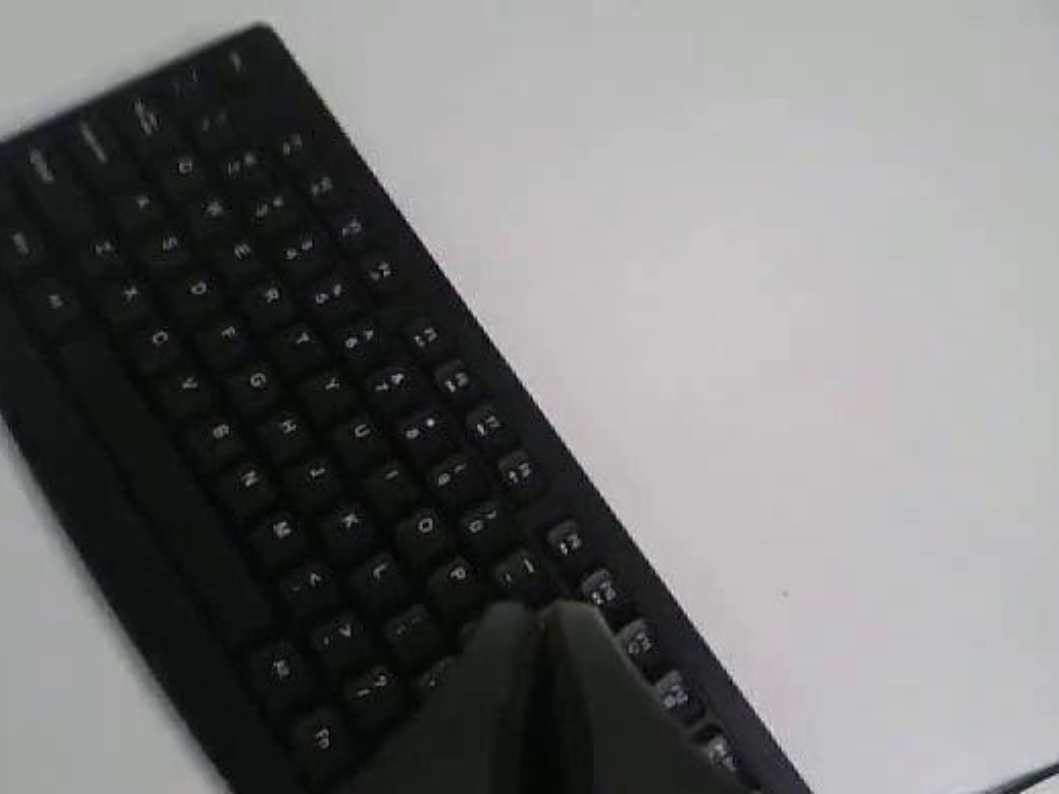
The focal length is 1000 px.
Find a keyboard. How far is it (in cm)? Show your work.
Location: (290, 458)
Edges: (154, 674), (536, 405)
Size in the image = sqrt((536 - 154)^2 + (674 - 405)^2) = 467 px
True size: about 14.6 cm
Distance from the camera = focal length * true size / size in the image = 1000 * 14.6 / 467 = 31.3 cm
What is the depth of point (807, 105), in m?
0.42
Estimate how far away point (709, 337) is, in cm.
37.7
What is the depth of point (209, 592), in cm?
30.6
